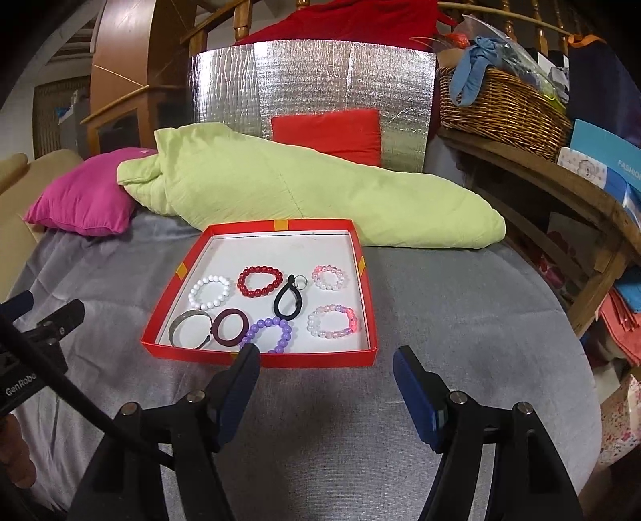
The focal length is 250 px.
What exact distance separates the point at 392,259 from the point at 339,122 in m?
0.665

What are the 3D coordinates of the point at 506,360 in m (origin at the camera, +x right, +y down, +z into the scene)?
(0.234, 0.100, 0.242)

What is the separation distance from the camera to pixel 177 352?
224 millimetres

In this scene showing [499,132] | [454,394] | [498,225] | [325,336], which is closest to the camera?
[454,394]

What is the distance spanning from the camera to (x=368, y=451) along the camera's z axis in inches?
6.80

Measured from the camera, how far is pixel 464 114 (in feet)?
1.647

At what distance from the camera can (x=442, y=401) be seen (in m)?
0.072

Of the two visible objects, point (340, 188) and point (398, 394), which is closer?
point (398, 394)

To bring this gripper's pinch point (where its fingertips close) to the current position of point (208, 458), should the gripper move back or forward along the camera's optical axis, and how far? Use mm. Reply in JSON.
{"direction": "back", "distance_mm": 81}

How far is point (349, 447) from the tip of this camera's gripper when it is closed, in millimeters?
116

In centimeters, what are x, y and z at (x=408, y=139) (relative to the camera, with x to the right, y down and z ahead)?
(32.7, -56.3, 81.6)

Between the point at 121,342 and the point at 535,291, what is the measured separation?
2.270 feet

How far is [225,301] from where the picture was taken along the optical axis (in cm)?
30.5

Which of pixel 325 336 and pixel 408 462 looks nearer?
pixel 408 462

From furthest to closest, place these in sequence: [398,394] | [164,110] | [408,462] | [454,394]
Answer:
1. [164,110]
2. [398,394]
3. [408,462]
4. [454,394]

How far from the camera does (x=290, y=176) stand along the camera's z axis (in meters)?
0.405

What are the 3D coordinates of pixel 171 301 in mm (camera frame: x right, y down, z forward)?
(-214, 27, 296)

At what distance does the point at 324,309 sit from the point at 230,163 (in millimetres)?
323

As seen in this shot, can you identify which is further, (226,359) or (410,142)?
(410,142)

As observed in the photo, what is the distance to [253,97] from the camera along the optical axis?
0.743m

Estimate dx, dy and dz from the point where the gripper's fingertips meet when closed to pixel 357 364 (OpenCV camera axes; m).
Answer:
(0.031, 0.045, 0.107)

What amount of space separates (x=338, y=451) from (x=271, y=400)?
3.08 inches

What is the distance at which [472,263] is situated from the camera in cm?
40.9

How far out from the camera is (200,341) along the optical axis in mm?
256

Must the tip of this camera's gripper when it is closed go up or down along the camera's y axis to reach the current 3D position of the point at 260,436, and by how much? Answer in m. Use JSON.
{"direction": "down", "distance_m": 0.098}

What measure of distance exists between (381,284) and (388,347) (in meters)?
0.110

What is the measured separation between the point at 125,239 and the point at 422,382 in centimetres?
67.7
